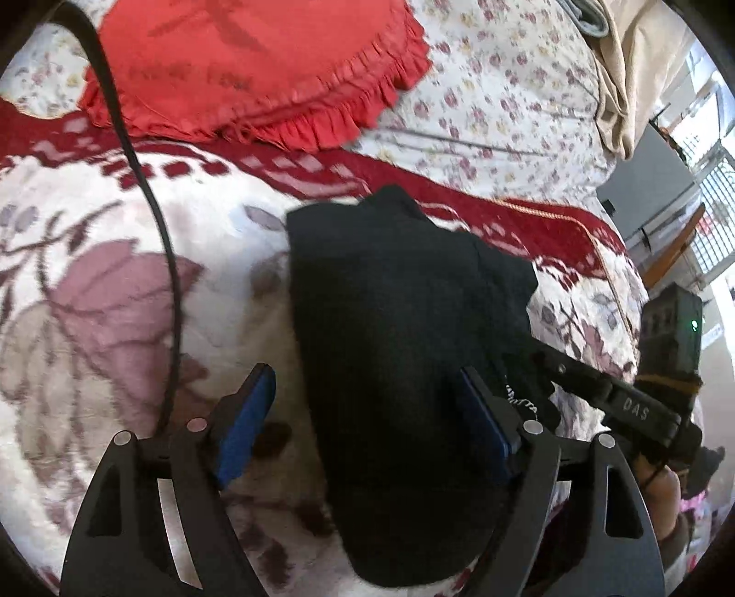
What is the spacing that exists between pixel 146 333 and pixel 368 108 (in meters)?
0.300

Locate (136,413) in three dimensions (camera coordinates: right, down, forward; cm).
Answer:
(-9.8, 4.9, 8.5)

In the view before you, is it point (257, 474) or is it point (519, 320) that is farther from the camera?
point (519, 320)

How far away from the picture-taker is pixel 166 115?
170 millimetres

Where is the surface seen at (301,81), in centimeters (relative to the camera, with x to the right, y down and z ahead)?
(-5.9, -20.7, 20.4)

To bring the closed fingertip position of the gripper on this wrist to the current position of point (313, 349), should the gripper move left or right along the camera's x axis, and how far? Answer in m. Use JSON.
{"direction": "left", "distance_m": 0.022}

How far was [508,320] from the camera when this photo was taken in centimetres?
15.6

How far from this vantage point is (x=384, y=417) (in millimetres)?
101

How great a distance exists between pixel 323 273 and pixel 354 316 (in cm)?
2.9

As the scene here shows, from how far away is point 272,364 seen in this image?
0.130 metres

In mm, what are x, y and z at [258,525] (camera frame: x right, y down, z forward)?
(-47, 100, 90)

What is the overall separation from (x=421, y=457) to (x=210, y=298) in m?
0.121

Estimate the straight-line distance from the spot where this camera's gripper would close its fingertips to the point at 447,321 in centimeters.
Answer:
4.7

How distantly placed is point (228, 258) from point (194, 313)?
1.56 inches

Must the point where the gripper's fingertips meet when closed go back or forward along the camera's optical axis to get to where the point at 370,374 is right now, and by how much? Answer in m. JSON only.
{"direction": "back", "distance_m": 0.023}

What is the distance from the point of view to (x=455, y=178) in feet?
1.440

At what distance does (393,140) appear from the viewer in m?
0.369

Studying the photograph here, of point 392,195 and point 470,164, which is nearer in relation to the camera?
point 392,195

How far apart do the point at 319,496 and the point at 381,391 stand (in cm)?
6.4

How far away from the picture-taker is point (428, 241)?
0.151 metres

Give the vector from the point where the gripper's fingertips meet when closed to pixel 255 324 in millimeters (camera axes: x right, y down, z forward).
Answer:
(-54, -23, 4)

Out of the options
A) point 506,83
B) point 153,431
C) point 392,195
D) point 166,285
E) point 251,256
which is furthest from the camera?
point 506,83

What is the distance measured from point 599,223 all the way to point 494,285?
0.592 metres

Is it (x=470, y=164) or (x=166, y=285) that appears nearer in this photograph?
(x=166, y=285)

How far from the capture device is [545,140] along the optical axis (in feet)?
1.446

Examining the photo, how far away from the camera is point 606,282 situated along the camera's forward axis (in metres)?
0.371

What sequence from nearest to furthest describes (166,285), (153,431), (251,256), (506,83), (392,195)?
(153,431) < (166,285) < (251,256) < (392,195) < (506,83)
